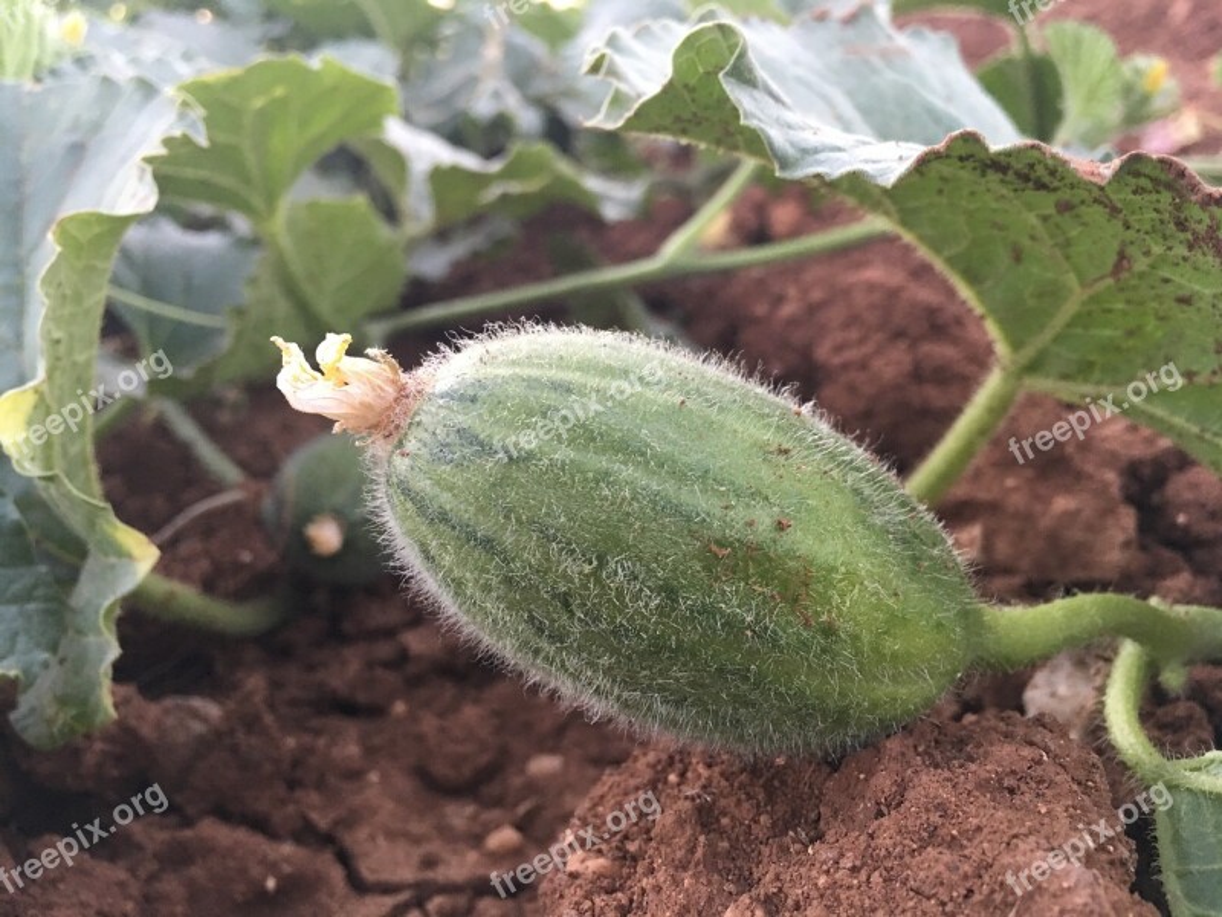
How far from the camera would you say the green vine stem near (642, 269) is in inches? 12.0 inches
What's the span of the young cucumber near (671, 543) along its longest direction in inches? 3.2 inches
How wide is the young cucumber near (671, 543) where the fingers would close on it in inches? 1.6 inches
